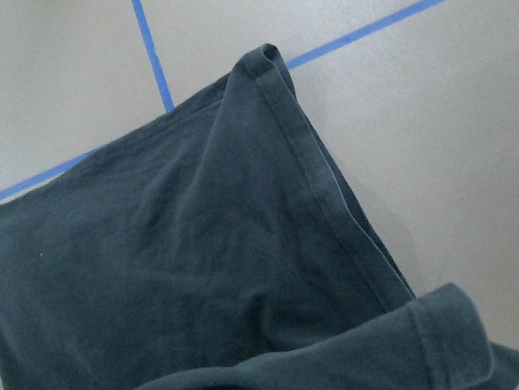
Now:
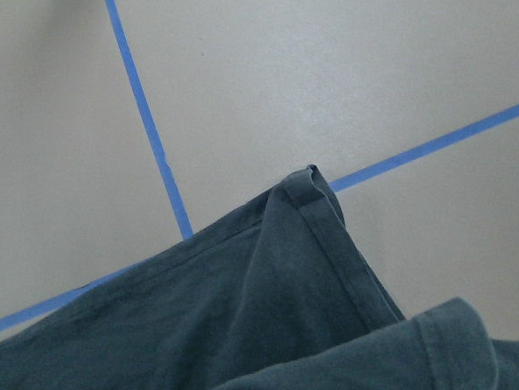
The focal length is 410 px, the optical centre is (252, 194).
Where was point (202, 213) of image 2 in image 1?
[183, 91]
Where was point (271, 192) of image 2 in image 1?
[233, 67]
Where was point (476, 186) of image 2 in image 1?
[413, 56]
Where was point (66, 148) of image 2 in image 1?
[77, 47]
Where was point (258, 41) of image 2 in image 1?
out of view
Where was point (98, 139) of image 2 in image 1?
[102, 38]
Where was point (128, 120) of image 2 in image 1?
[126, 20]
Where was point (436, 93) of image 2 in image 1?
out of view
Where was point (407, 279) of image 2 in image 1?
[342, 134]
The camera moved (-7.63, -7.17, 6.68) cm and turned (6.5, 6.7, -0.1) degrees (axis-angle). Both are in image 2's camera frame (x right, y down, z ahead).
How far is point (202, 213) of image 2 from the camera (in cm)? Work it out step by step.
Match in image 1: (183, 91)
Lens distortion: small
Without the rotation = (183, 91) rotated by (-6.5, -6.7, 0.1) degrees = (135, 137)
Disparity in y = 137 - 213 = -76 px
Pixels from centre = 137 - 194 = -57 px
Depth = (focal length * move down - pixels from centre * move ahead) / disparity = (410 * (-7.17) - (-57) * 6.68) / (-76) = (-2939.7 - (-380.76)) / (-76) = -2558.94 / (-76) = 33.7 cm
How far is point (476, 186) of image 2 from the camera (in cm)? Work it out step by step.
Match in image 1: (413, 56)
Lens distortion: small
Without the rotation = (413, 56) rotated by (-6.5, -6.7, 0.1) degrees = (356, 110)
Disparity in x = 356 - 476 = -120 px
Pixels from centre = 356 - 252 = 104 px
Depth = (focal length * move right - pixels from centre * move ahead) / disparity = (410 * (-7.63) - 104 * 6.68) / (-120) = (-3128.3 - 694.72) / (-120) = -3823.02 / (-120) = 31.9 cm
